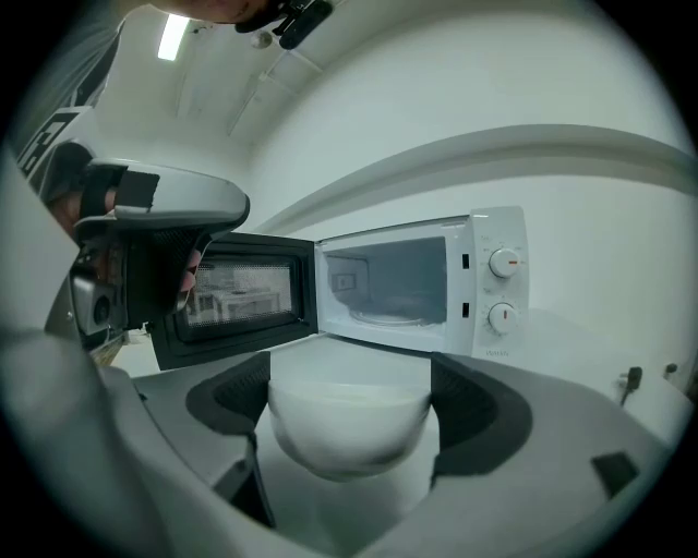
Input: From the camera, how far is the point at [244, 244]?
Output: 273 mm
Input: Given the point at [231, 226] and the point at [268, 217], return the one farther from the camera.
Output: the point at [268, 217]
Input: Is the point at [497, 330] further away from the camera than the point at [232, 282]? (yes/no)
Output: no
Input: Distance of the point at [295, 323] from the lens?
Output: 364 mm
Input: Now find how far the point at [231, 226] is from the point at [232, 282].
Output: 237 mm
